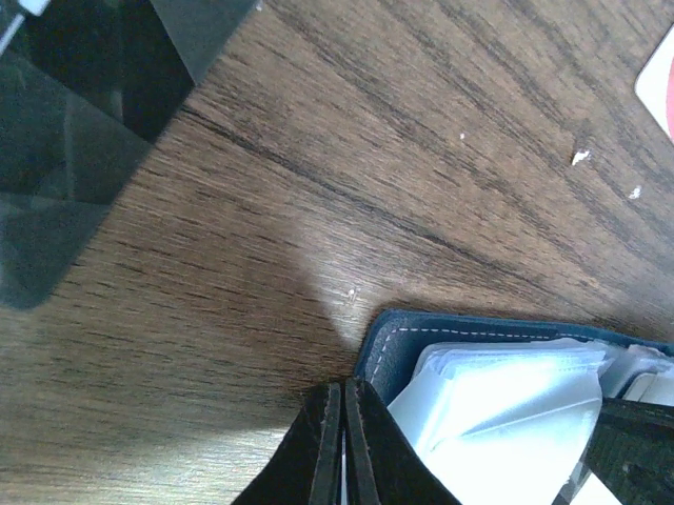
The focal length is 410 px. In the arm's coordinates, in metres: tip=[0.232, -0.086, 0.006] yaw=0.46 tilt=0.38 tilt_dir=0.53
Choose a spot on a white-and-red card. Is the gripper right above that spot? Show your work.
White-and-red card: pixel (654, 86)
Where the gripper would land: (339, 399)
Error right in the picture ≈ 0.078 m
Error up in the picture ≈ 0.067 m
Picture right, in the arm's axes = (cos(yaw), sin(yaw)) = (cos(0.46), sin(0.46)) = (0.896, 0.444)
Picture up, in the arm's axes = (-sin(yaw), cos(yaw)) = (-0.444, 0.896)
Move = error right × picture right + error up × picture up = 0.078 × (0.896, 0.444) + 0.067 × (-0.444, 0.896) = (0.040, 0.095) m
Goal = tip + move = (0.232, -0.086) + (0.040, 0.095) = (0.272, 0.009) m
Length of the move = √(0.040² + 0.095²) = 0.103 m
Lined up (within 0.02 m)? 0.103 ≥ 0.02, so no
